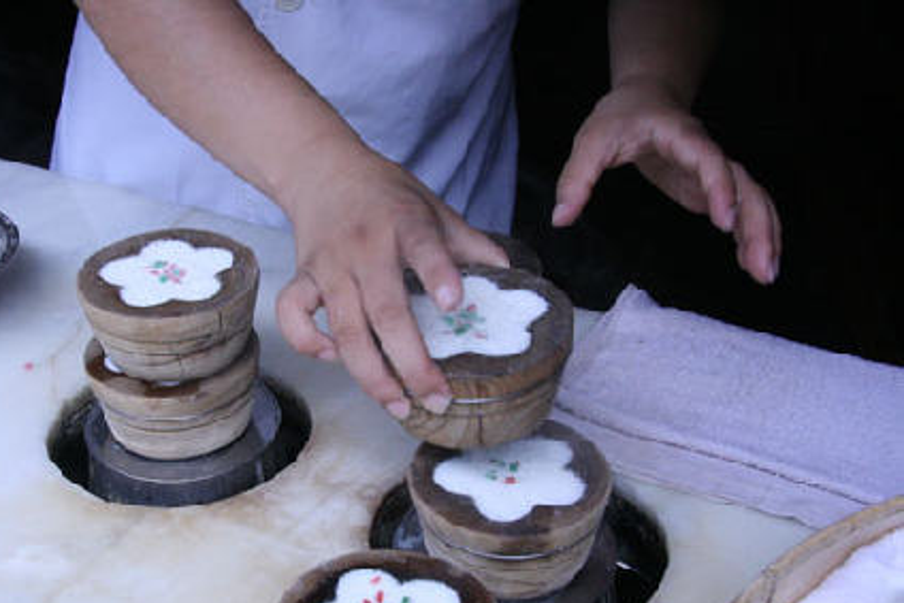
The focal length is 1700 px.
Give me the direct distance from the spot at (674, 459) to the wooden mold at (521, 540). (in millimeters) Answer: 167 mm
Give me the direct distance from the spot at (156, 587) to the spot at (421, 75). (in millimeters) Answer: 516 mm
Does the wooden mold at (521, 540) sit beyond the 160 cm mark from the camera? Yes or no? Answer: no
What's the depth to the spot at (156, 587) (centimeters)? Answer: 93.2 cm
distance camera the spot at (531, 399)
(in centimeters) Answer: 89.0 cm
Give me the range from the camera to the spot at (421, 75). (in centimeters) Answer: 128.8 cm
